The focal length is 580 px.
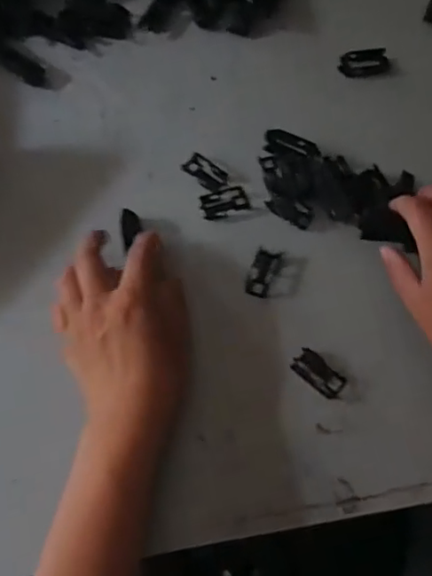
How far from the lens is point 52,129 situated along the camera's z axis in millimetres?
522

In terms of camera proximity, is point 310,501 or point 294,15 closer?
point 310,501

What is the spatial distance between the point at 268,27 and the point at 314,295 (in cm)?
28.3

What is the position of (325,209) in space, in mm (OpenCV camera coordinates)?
(91, -66, 472)

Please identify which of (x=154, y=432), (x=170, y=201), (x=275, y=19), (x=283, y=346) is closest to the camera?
(x=154, y=432)

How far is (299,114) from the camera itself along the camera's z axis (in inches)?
20.41

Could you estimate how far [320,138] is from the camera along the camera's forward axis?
0.511 meters

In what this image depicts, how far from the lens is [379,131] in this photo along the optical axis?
1.691ft

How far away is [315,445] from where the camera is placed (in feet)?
1.356

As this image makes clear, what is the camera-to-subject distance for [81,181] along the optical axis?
507 millimetres

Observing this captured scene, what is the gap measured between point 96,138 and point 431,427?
14.38 inches

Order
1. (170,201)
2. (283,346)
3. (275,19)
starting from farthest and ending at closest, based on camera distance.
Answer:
(275,19), (170,201), (283,346)

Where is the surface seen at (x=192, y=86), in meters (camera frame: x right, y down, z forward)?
(-0.022, -0.188, 0.529)

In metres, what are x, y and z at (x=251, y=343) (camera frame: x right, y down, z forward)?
(0.028, 0.041, 0.438)

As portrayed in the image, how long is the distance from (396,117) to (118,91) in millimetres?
260

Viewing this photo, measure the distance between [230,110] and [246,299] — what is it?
0.186m

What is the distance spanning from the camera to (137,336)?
0.395m

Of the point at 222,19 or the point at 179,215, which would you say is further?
the point at 222,19

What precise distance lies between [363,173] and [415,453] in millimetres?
231

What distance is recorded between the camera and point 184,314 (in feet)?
1.437

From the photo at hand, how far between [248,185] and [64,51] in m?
0.231

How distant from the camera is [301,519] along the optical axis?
1.297ft

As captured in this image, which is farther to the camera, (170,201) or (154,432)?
(170,201)
